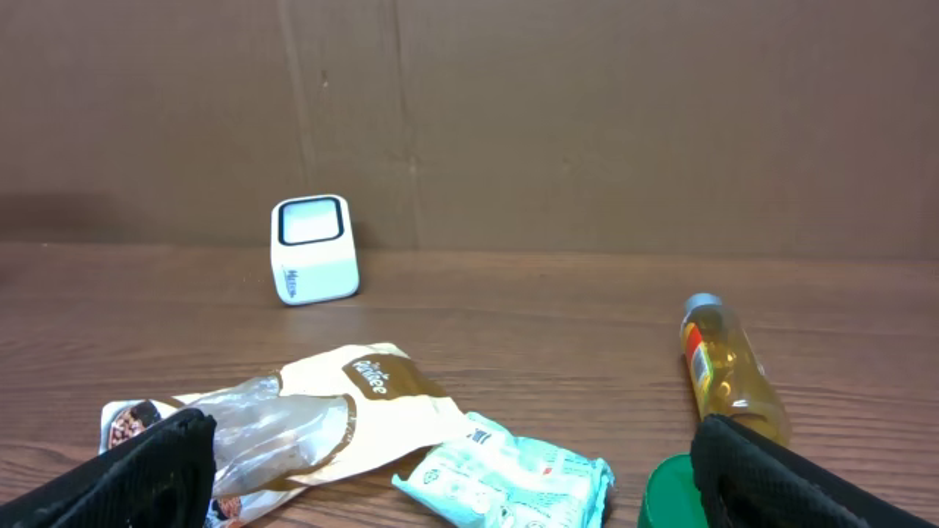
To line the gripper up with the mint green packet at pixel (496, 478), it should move 18 mm right and 160 mm down.
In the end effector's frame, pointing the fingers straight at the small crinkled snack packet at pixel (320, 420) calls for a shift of 95 mm left and 151 mm down.
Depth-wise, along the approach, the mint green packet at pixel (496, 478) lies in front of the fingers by 128 mm.
